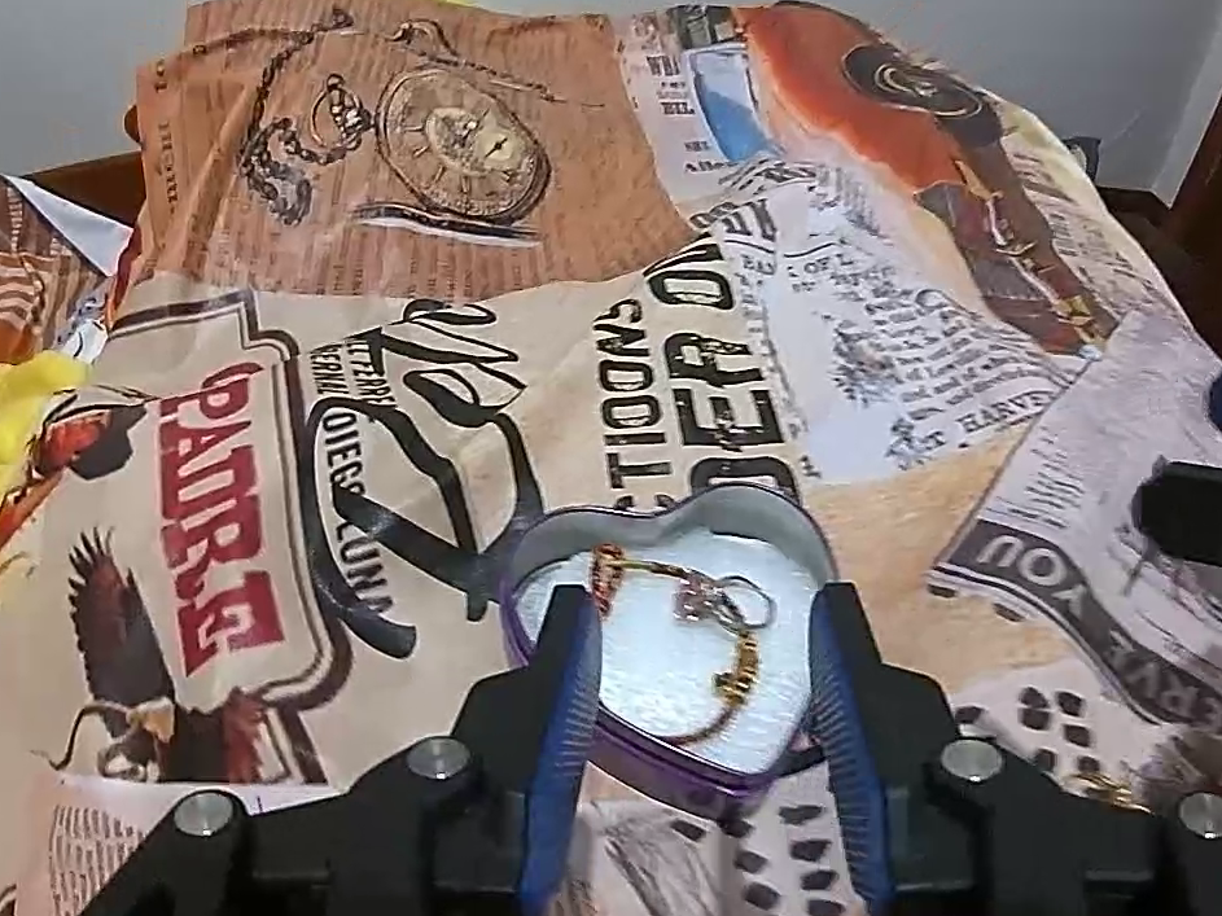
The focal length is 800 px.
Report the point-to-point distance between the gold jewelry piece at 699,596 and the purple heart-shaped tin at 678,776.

0.059 m.

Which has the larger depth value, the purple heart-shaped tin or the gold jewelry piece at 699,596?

The gold jewelry piece.

